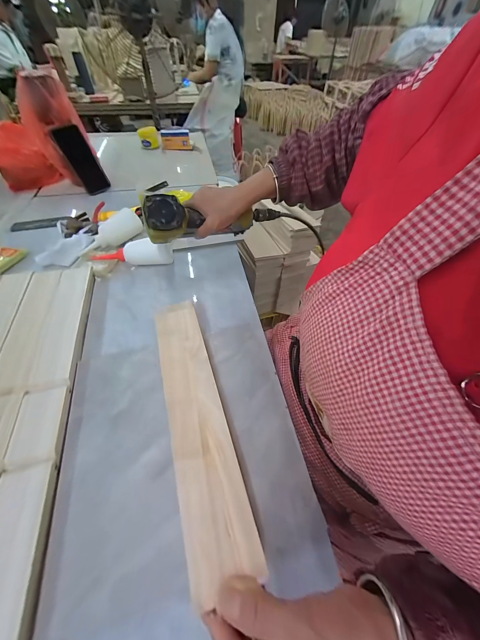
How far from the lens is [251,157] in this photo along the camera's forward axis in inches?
82.65

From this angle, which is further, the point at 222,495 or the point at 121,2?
the point at 121,2

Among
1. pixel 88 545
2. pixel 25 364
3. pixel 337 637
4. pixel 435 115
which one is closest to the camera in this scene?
pixel 337 637

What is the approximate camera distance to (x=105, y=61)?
63.20 inches

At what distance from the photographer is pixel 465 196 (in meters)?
0.12

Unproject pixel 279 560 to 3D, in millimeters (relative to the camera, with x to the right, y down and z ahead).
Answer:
(42, 255, 239)

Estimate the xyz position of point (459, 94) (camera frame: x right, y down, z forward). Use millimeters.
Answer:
(148, -152, 152)

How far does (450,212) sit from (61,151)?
93.1 centimetres

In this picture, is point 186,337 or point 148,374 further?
point 148,374

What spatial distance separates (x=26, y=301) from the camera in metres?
0.43

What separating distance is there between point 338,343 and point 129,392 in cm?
31.3

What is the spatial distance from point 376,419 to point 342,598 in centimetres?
11.9

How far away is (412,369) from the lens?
136mm

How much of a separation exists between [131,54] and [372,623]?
266.7 cm

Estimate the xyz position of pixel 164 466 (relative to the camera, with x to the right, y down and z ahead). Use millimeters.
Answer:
(-97, 188, 289)

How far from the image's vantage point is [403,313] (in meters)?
0.14

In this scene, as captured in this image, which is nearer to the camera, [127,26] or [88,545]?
[88,545]

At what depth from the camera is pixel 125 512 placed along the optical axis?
0.26 m

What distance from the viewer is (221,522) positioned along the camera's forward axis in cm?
18.5

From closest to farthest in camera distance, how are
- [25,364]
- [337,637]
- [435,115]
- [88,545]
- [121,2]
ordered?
[337,637]
[435,115]
[88,545]
[25,364]
[121,2]

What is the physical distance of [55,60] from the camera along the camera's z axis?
135.2cm

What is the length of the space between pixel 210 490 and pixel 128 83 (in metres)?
2.27

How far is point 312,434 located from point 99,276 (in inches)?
20.80
